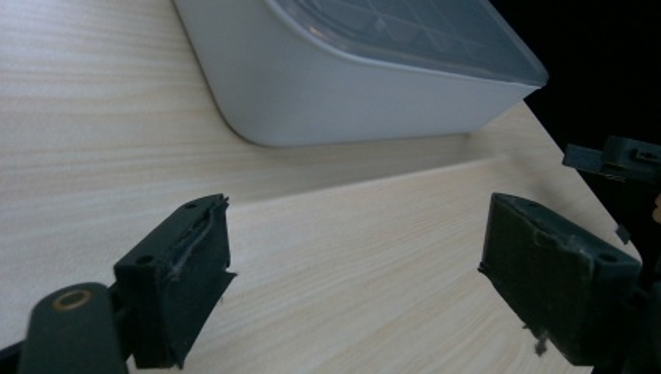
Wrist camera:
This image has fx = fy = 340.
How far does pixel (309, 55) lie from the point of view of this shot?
14.0 centimeters
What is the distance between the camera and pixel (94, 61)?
16.7 centimeters
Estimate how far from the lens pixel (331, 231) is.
19.2 centimeters
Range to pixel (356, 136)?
23.0 centimeters
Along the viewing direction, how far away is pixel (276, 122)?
17.6 centimeters
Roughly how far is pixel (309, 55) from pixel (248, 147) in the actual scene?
7.1 centimeters
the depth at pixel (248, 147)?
19.1 centimeters
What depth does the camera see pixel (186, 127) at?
17.6 centimeters
